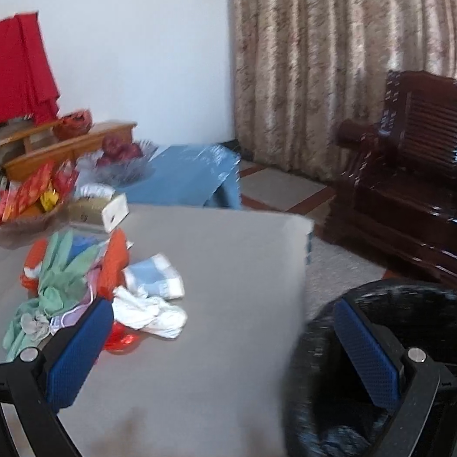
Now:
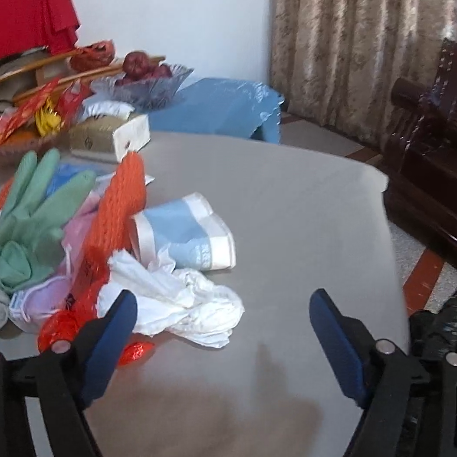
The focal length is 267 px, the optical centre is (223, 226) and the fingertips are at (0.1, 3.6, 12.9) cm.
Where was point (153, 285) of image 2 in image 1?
[137, 304]
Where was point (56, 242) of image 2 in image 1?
[81, 286]
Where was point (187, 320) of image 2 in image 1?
[154, 321]
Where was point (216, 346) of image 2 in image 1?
[171, 337]
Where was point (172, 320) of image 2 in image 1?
[147, 321]
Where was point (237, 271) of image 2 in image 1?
[186, 298]
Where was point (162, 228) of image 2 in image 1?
[140, 275]
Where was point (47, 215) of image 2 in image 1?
[73, 270]
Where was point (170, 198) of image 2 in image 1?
[144, 258]
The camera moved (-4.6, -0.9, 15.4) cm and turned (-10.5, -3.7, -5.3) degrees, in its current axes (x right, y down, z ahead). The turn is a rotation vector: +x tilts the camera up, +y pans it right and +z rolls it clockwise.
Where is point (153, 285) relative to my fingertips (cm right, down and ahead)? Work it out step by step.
In image 1: (137, 304)
Lens distortion: too large to triangulate
Depth by eye ~ 14.8 cm
Right of the camera ~ -4.0 cm
Down from the camera ~ 3.4 cm
From the fingertips = (right, down, depth) - fingertips = (-4.0, 3.4, 14.8) - (0.1, 3.6, 12.9) = (-4.1, -0.2, 1.9) cm
Would the fingertips close on that exact spot? no
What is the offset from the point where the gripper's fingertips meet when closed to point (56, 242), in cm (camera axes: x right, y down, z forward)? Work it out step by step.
In image 1: (81, 286)
Lens distortion: too large to triangulate
Depth by eye ~ 15.5 cm
Right of the camera ~ -11.3 cm
Down from the camera ~ 1.1 cm
From the fingertips = (right, down, depth) - fingertips = (-11.3, 1.1, 15.5) - (0.1, 3.6, 12.9) = (-11.4, -2.5, 2.6) cm
Would the fingertips close on that exact spot? no
